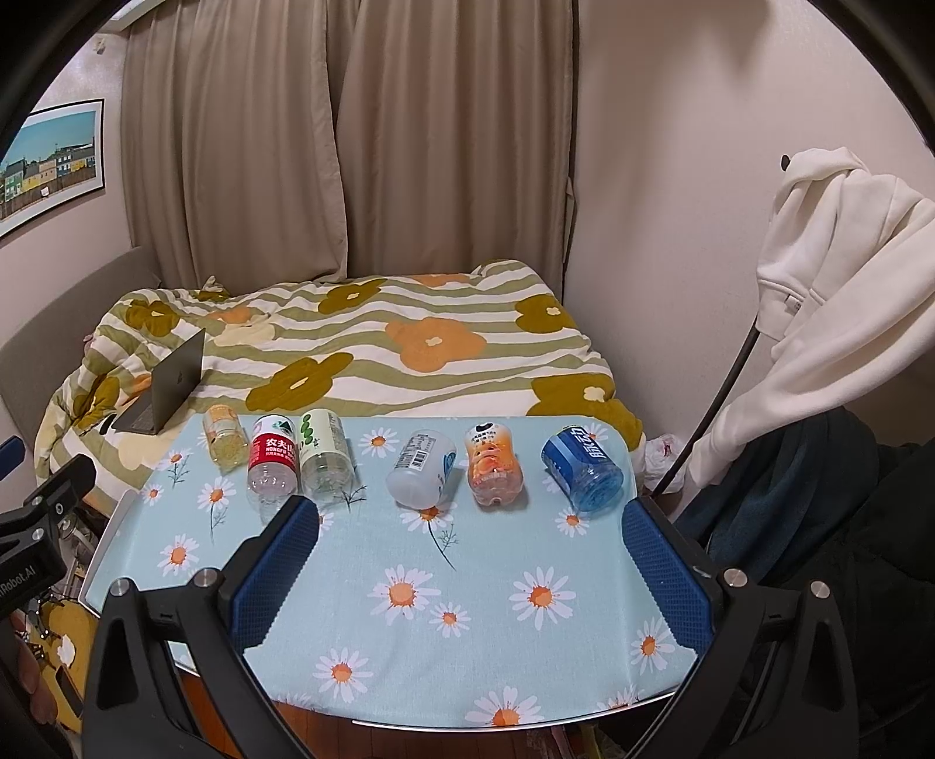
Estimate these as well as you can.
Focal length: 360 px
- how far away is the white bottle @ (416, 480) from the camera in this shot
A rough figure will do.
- approximately 36 cm
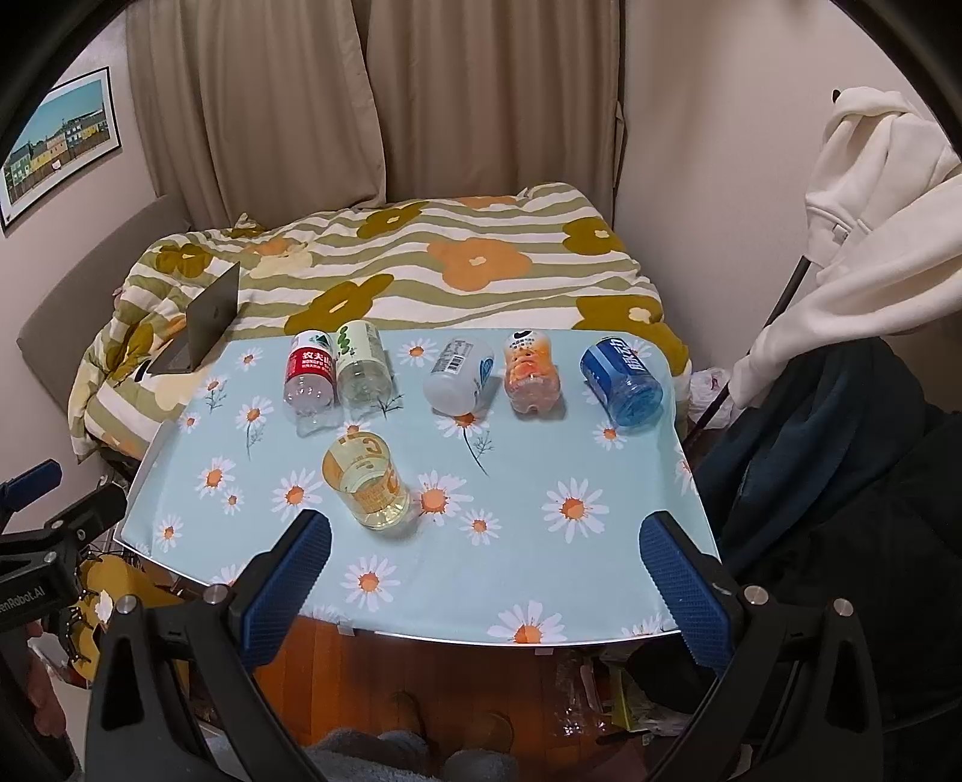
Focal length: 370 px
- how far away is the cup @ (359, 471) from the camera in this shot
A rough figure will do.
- approximately 30 cm
